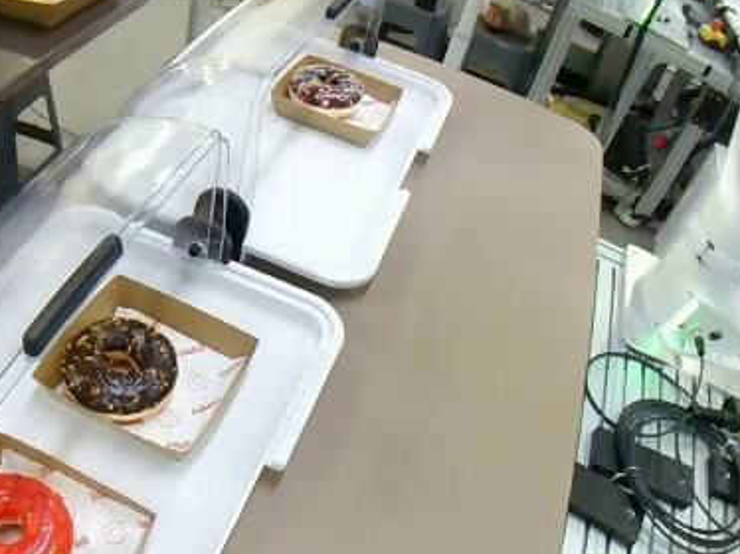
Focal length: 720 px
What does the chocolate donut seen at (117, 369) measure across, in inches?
About 4 inches.
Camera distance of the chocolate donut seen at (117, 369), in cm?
About 56 centimetres.
